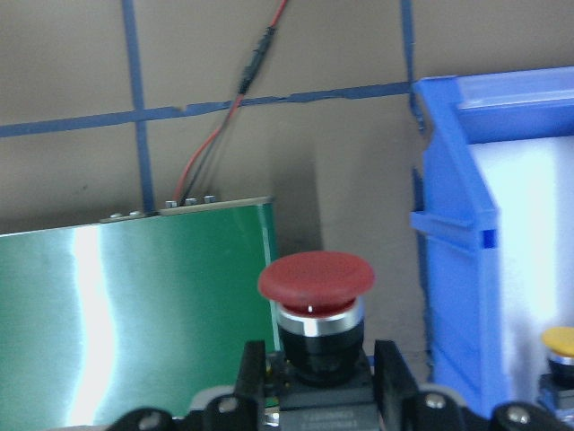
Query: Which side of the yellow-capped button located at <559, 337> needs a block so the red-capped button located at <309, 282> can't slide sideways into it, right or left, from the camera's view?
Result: Left.
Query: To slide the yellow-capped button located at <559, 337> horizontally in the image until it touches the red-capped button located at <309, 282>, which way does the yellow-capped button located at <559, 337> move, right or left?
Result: Left.
